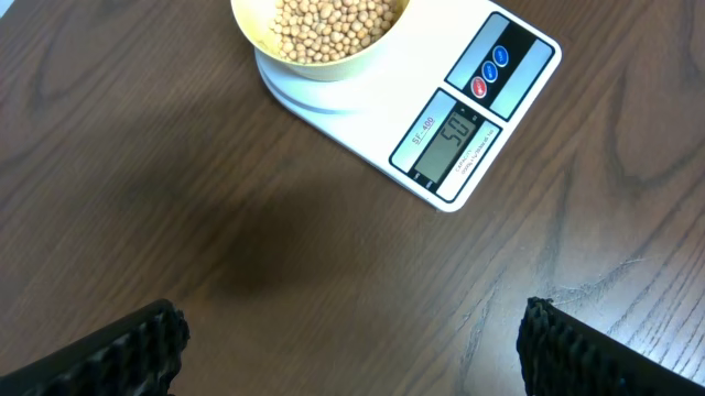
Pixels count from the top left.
Distance of the bowl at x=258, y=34 from the gripper fingertips?
The gap is 8 inches.
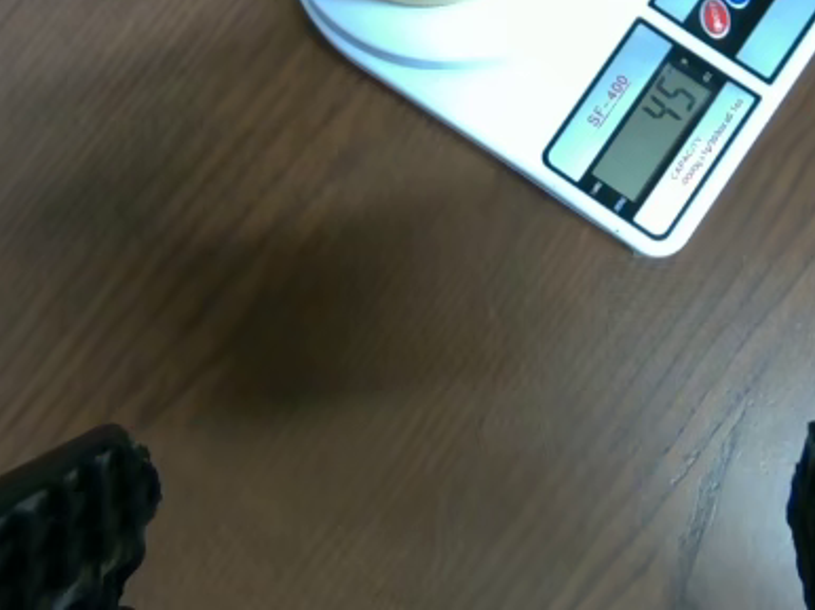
Distance of the scale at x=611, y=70 from the gripper fingertips?
The gap is 8 inches.
